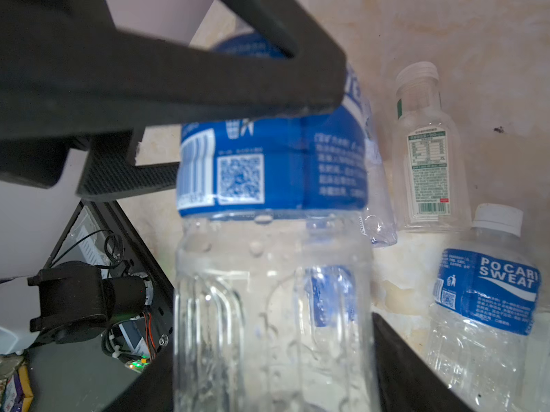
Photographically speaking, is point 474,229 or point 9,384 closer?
point 474,229

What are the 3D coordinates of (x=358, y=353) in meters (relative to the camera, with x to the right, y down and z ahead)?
(0.023, 0.038, 0.064)

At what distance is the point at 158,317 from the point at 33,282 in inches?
6.54

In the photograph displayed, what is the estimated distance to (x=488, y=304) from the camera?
16.6 cm

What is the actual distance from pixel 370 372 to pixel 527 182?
0.874ft

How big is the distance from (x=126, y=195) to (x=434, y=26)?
36.5 centimetres

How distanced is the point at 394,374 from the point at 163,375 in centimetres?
6.2

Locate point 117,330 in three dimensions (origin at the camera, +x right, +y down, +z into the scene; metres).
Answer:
(-0.279, 0.206, 0.432)

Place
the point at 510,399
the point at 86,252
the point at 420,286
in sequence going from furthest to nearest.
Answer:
the point at 86,252 > the point at 420,286 > the point at 510,399

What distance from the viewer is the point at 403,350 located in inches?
2.50

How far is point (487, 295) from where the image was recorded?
0.167 m

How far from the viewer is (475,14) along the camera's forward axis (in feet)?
0.810

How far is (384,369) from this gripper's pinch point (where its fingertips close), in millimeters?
41

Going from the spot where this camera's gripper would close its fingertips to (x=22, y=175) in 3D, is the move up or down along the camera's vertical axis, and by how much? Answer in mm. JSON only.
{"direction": "up", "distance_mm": 55}

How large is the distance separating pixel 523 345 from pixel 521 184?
0.450 feet

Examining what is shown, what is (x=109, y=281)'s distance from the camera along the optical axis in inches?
13.32

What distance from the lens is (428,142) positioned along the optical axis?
20.0cm

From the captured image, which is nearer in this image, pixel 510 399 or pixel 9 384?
pixel 510 399

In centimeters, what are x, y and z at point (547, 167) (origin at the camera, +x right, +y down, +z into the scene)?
(25.5, -3.4, 20.5)

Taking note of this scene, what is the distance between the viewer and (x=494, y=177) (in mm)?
222

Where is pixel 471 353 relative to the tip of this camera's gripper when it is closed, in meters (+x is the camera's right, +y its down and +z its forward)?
(0.143, 0.056, 0.074)

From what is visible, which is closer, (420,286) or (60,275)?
(420,286)

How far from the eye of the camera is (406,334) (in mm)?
238

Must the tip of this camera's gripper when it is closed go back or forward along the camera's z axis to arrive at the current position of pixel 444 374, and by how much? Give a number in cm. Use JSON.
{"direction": "forward", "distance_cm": 8.2}

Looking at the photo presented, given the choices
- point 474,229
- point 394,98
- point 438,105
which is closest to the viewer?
point 474,229

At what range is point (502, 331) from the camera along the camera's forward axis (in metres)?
0.162

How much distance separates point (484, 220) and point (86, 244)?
66.9cm
